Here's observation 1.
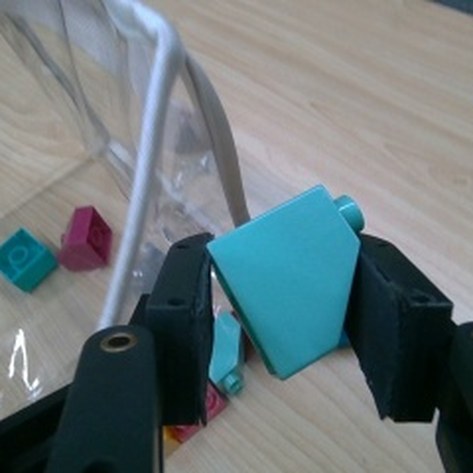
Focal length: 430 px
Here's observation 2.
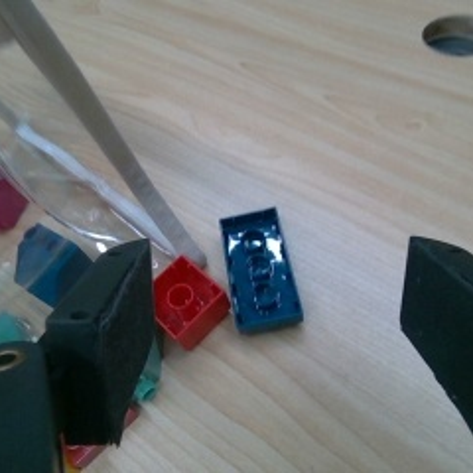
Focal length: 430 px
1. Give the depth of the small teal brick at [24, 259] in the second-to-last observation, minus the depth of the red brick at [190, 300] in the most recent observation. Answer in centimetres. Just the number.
9.5
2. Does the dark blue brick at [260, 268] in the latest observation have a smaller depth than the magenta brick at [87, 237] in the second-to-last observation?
Yep.
